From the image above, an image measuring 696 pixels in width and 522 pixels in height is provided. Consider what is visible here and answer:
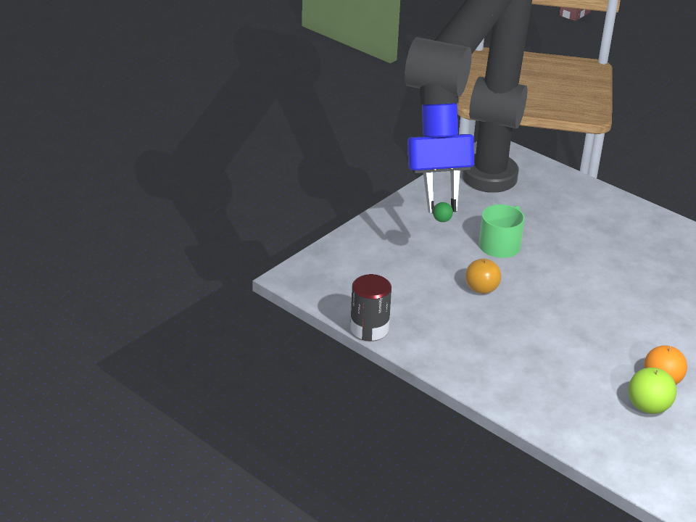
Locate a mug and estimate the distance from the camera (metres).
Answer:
(502, 230), 2.510 metres

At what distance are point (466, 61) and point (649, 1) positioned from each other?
10.315 ft

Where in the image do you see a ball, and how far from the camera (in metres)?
(443, 212), 2.381 metres

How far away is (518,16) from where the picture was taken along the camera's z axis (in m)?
2.559

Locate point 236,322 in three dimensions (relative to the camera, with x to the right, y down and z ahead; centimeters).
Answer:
(-30.9, 17.0, 338.4)

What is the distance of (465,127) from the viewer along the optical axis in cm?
348.5

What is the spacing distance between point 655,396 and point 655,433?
6.7 centimetres

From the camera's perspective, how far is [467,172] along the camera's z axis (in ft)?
9.043

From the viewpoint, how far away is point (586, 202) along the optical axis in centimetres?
272.9

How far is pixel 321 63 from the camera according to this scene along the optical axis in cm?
465.0

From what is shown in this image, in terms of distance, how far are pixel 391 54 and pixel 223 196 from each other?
110.1cm

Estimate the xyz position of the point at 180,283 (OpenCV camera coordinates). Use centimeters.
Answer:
(-48.2, 6.4, 351.9)

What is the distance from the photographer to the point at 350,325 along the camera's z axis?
7.672 ft

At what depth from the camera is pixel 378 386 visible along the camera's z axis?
318.7 cm

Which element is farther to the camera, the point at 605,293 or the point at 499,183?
the point at 499,183

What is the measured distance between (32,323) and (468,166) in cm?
151.3

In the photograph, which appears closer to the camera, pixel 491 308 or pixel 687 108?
pixel 491 308

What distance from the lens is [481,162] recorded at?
2741 mm

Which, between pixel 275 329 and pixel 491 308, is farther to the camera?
pixel 275 329
